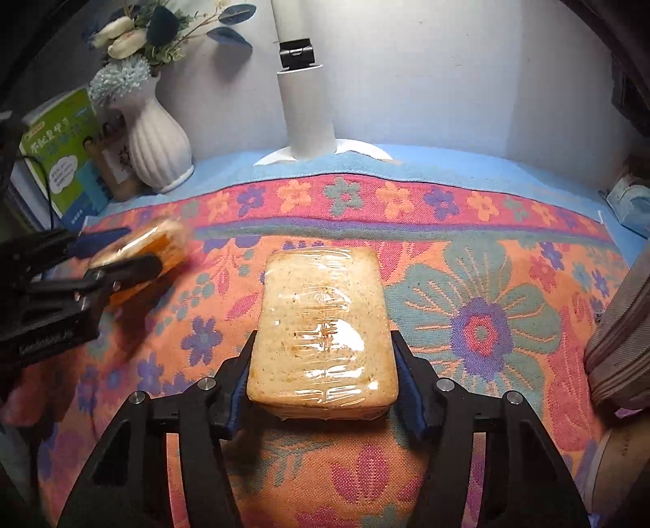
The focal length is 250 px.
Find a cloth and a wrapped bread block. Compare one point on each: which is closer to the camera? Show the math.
Cloth: at (479, 325), depth ≈ 11.7 cm
Wrapped bread block: at (323, 337), depth ≈ 9.3 cm
Compare the depths: 9.3 < 11.7
Closer: wrapped bread block
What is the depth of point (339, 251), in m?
0.118
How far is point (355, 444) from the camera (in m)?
0.093
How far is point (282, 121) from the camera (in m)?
0.291
